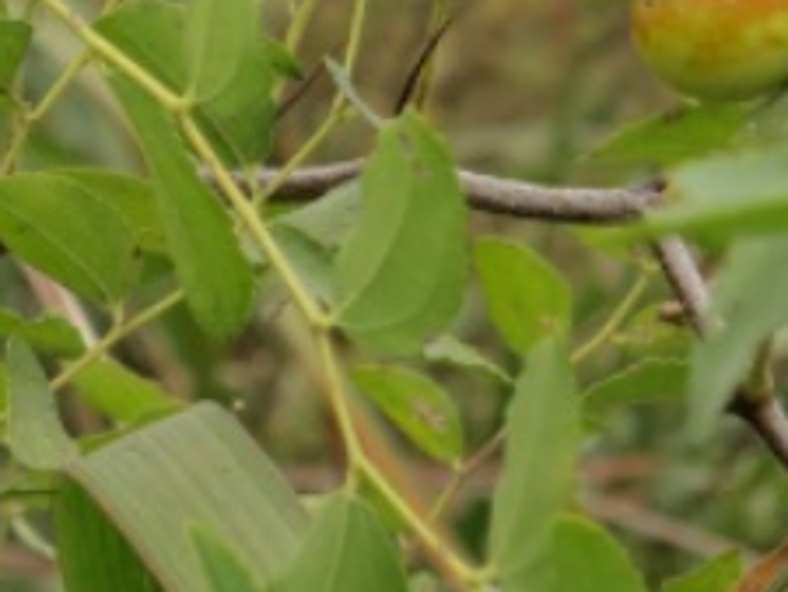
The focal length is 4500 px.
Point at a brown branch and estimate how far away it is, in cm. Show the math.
Position in the image: (481, 194)
Edge pixels: (246, 180), (653, 204)
Size in pixels = sqrt((653 - 246)**2 + (204 - 180)**2) = 408 px
Real size ~ 4.9 cm
Depth = focal length * real size / size in pixels = 4500 * 4.9 / 408 = 54.0 cm
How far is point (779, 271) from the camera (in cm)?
39.5
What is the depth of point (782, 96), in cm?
51.1
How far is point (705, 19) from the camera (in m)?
0.51
